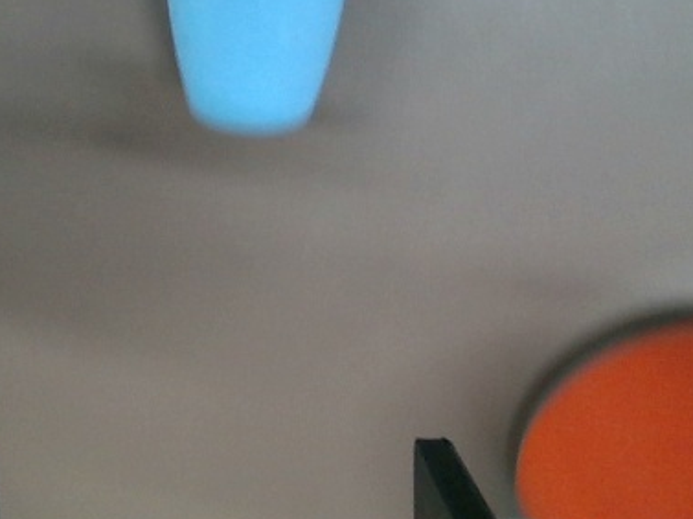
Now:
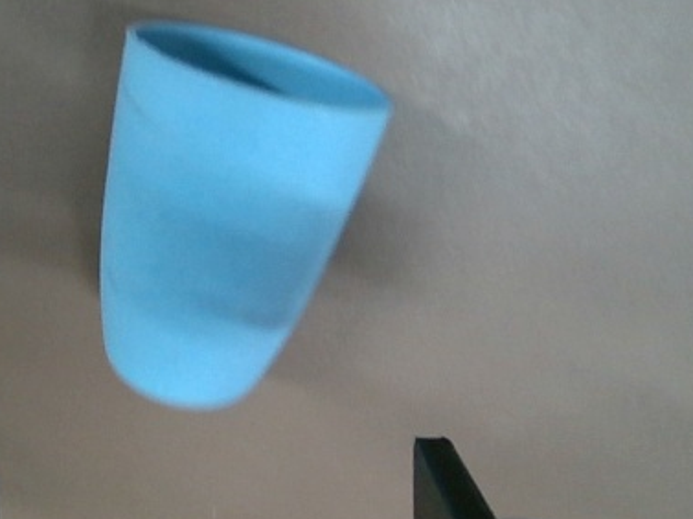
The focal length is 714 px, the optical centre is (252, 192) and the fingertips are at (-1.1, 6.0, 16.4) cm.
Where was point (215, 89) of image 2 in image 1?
out of view
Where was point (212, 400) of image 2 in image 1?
[277, 121]
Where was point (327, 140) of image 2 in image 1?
out of view
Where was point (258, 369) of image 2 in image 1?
[311, 91]
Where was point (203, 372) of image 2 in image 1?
[271, 92]
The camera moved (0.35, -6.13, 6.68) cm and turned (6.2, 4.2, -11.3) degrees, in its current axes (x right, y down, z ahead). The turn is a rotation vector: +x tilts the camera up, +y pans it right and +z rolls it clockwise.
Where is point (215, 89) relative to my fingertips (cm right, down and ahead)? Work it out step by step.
Same point in image 1: out of view, so can't triangulate
Estimated depth ≈ 17.0 cm
Right of the camera = (x − centre x) × depth / focal length = (215 − 252) × 17.0 / 714 = -0.9 cm
Down from the camera = (y − centre y) × depth / focal length = (89 − 192) × 17.0 / 714 = -2.5 cm
Offset = (right, down, depth) − fingertips = (-0.9, -2.5, 17.0) − (-1.1, 6.0, 16.4) = (0.2, -8.5, 0.6) cm
Between the fingers? no
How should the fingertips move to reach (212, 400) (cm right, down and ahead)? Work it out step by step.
Same point in image 1: (277, 121)
Lens distortion: small
Without the rotation = (277, 121) rotated by (-6.2, -4.2, 11.3) degrees = (231, 199)
Disparity in y = 199 − 400 = -201 px
Pixels from centre = 199 − 192 = 7 px
Depth = (focal length × move down − pixels from centre × move ahead) / disparity = (714 × (-6.13) − 7 × 6.68) / (-201) = (-4376.82 − 46.76) / (-201) = -4423.58 / (-201) = 22.0 cm
Right of the camera = (x − centre x) × depth / focal length = (212 − 252) × 22.0 / 714 = -1.2 cm
Down from the camera = (y − centre y) × depth / focal length = (400 − 192) × 22.0 / 714 = 6.4 cm
Offset = (right, down, depth) − fingertips = (-1.2, 6.4, 22.0) − (-1.1, 6.0, 16.4) = (-0.1, 0.4, 5.6) cm
Between the fingers? no
